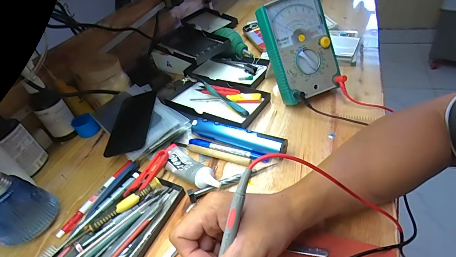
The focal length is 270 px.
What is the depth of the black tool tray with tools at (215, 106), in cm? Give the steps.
Opposite edges: (175, 90), (260, 112)
Physical span parallel to the image plane ≈ 16.3 cm
Span in the image = √((260 − 175)² + (112 − 90)²) = 88 px
Distance = focal length × physical span / span in the image = 270 × 16.3 / 88 = 50.0 cm
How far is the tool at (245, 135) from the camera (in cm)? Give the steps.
Opposite edges: (192, 125), (286, 149)
Physical span parallel to the image plane ≈ 14.8 cm
Span in the image = √((286 − 192)² + (149 − 125)²) = 97 px
Distance = focal length × physical span / span in the image = 270 × 14.8 / 97 = 41.2 cm
